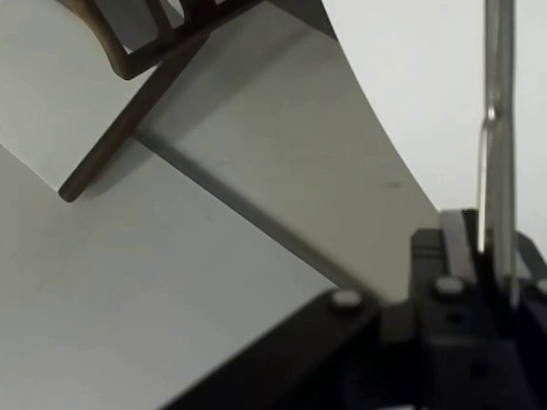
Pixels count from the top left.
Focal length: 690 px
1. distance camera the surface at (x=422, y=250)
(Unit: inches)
Its depth is about 6.1 inches.
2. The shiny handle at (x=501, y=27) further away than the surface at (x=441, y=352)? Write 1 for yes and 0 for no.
1
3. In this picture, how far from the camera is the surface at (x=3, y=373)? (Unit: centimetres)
Estimated at 125.1 centimetres.
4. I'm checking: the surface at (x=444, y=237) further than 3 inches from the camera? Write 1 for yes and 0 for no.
1
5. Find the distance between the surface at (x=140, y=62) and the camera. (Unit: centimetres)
Maybe 119.3 centimetres.
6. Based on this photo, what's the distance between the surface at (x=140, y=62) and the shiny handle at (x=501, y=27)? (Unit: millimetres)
Somewhere around 1113 millimetres.
